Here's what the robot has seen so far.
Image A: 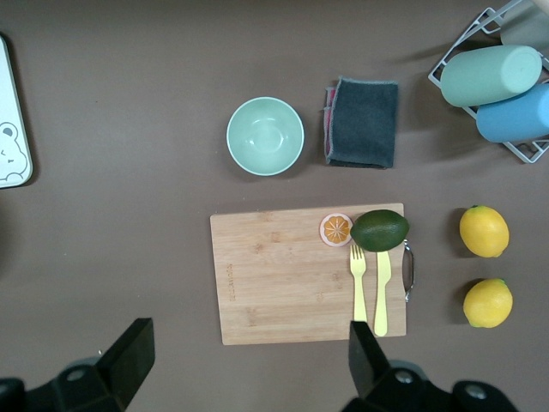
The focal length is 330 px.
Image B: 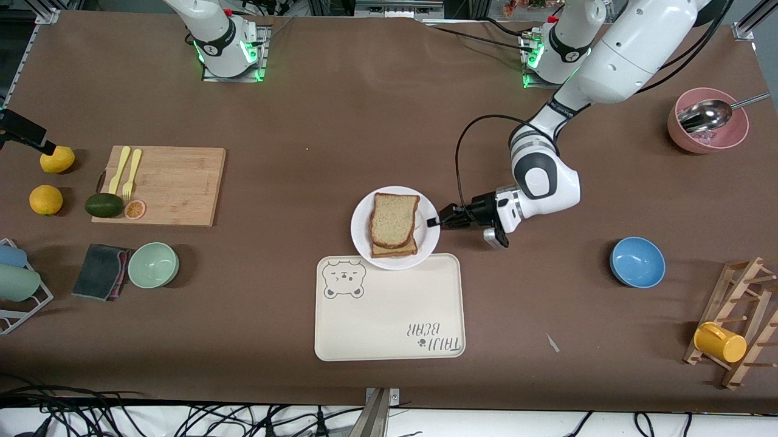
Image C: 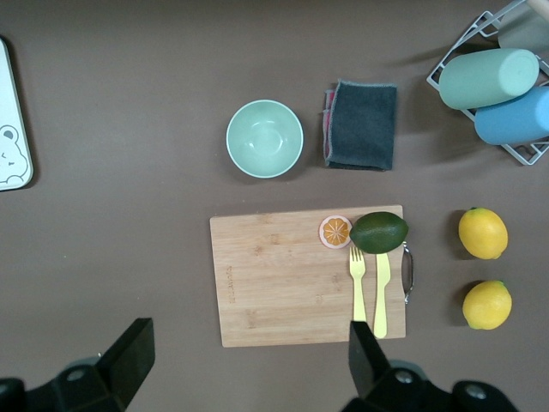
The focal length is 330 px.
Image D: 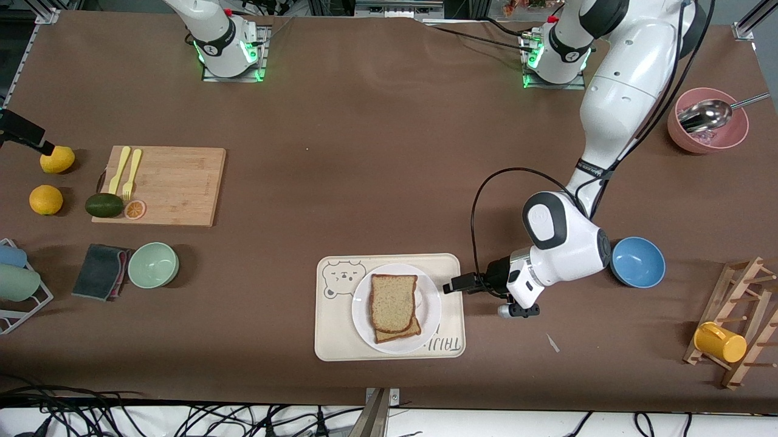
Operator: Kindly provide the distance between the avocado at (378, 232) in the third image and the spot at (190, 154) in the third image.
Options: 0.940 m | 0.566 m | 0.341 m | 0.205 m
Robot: 0.341 m
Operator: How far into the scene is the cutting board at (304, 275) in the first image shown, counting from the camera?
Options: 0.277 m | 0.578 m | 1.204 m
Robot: 0.578 m
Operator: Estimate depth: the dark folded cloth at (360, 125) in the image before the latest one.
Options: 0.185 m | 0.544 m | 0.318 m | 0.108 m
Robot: 0.544 m
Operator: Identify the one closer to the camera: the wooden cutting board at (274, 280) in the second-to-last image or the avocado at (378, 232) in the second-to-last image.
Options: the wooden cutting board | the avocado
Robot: the avocado
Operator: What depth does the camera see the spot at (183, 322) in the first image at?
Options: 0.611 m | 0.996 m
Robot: 0.611 m
